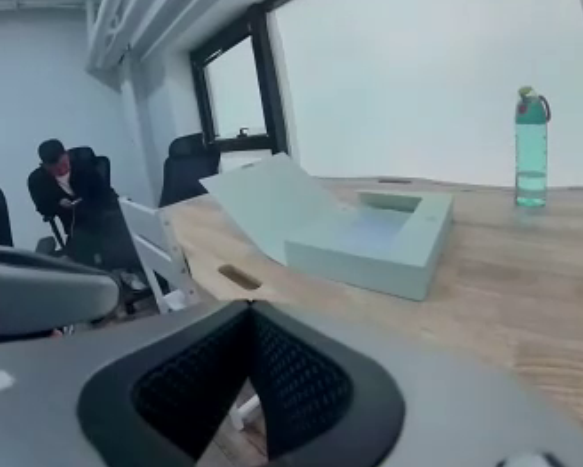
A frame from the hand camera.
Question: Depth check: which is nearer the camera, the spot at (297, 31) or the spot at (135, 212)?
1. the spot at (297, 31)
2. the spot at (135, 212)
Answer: 2

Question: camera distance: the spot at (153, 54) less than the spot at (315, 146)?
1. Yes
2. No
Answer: 2

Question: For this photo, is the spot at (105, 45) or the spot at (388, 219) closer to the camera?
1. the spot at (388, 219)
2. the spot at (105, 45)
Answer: 1

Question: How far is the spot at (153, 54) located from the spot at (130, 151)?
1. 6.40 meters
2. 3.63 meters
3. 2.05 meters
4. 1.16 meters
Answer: 4

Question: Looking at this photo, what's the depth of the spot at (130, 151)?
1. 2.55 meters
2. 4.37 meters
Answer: 1

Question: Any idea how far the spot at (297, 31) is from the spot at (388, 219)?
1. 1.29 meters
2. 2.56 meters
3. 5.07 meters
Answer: 1

